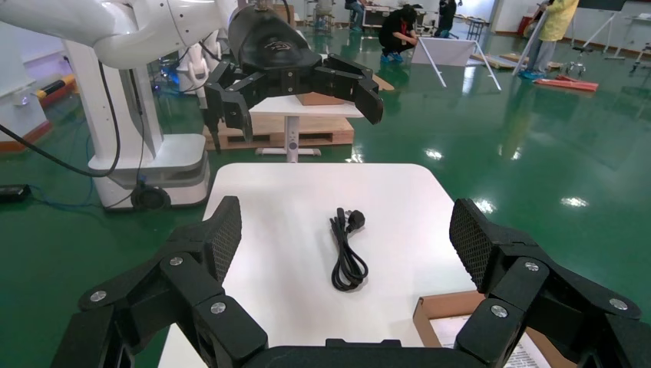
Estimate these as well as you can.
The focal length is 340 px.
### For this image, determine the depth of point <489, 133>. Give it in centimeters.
That's 297.6 cm.

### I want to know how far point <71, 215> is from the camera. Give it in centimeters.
About 184.1 cm.

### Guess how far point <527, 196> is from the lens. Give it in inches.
Estimated at 86.0 in.

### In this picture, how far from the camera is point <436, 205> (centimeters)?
I'd say 76.4 cm.

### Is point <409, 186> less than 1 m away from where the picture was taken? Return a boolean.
true

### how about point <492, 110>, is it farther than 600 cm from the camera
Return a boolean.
false

